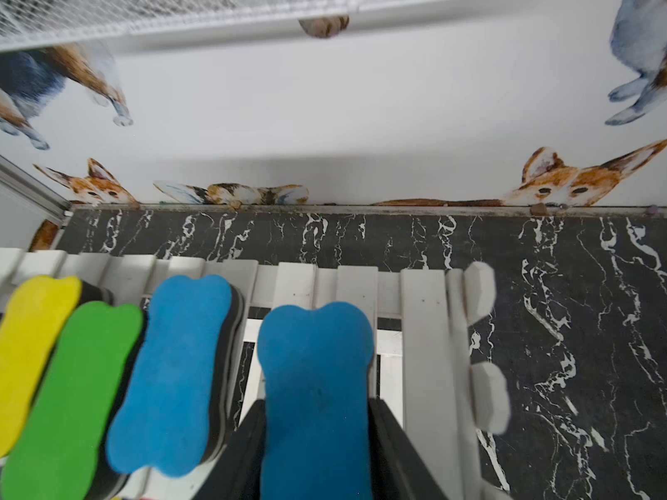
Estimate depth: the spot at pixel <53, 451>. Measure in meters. About 0.10 meters
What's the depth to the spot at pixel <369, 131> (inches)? About 15 inches
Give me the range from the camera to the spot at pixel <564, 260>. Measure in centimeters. About 42 centimeters
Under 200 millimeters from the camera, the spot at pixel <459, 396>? Yes
